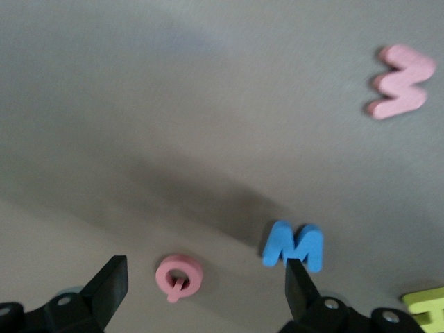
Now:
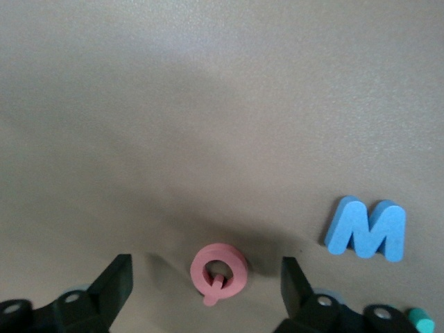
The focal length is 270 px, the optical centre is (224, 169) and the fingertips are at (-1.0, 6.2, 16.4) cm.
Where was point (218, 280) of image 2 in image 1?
[178, 283]
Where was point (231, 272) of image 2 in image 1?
[188, 278]
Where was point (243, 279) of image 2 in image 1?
[198, 283]
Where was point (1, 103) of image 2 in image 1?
out of view
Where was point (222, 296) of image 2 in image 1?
[182, 295]
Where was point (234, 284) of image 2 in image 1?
[190, 287]
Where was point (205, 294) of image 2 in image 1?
[168, 293]
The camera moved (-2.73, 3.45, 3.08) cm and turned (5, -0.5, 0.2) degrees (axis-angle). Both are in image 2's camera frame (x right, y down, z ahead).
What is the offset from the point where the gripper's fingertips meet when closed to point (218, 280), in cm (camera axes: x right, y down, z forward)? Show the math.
In image 1: (178, 283)
Lens distortion: small
Without the rotation = (178, 283) rotated by (-5, 0.5, -0.2) degrees = (179, 312)
Parallax in x = 179 - 218 = -39 px
Pixels from centre = 179 - 224 = -45 px
Depth = (focal length * move right - pixels from centre * move ahead) / parallax = (270 * (-2.73) - (-45) * 3.08) / (-39) = (-737.1 - (-138.6)) / (-39) = -598.5 / (-39) = 15.3 cm
Right of the camera = (x - centre x) * depth / focal length = (218 - 224) * 15.3 / 270 = -0.3 cm
Down from the camera = (y - centre y) * depth / focal length = (280 - 169) * 15.3 / 270 = 6.3 cm
Offset = (right, down, depth) - fingertips = (-0.3, 6.3, 15.3) - (-1.0, 6.2, 16.4) = (0.7, 0.1, -1.1) cm
Between the fingers? yes
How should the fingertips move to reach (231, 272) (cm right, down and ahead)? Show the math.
In image 1: (188, 278)
Lens distortion: small
Without the rotation = (188, 278) rotated by (-5, 0.5, -0.2) degrees = (189, 306)
Parallax in x = 189 - 231 = -42 px
Pixels from centre = 189 - 224 = -35 px
Depth = (focal length * move right - pixels from centre * move ahead) / parallax = (270 * (-2.73) - (-35) * 3.08) / (-42) = (-737.1 - (-107.8)) / (-42) = -629.3 / (-42) = 15.0 cm
Right of the camera = (x - centre x) * depth / focal length = (231 - 224) * 15.0 / 270 = 0.4 cm
Down from the camera = (y - centre y) * depth / focal length = (272 - 169) * 15.0 / 270 = 5.7 cm
Offset = (right, down, depth) - fingertips = (0.4, 5.7, 15.0) - (-1.0, 6.2, 16.4) = (1.4, -0.5, -1.4) cm
Between the fingers? yes
